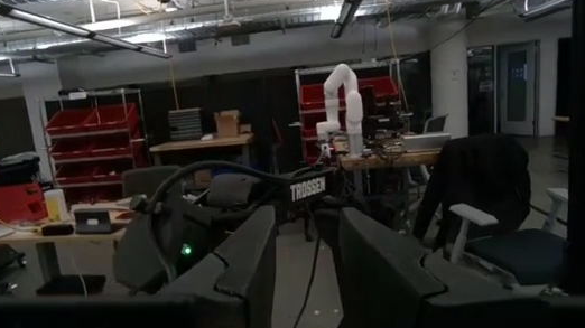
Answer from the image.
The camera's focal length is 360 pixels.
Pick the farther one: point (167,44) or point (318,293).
point (167,44)
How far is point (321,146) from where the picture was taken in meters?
2.47 m.
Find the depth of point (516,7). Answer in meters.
The camera is 5.36 m from point (516,7).
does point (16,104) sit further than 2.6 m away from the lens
Yes
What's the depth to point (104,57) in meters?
It's about 5.09 m away.
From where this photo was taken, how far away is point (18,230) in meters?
I'd estimate 2.14 m.
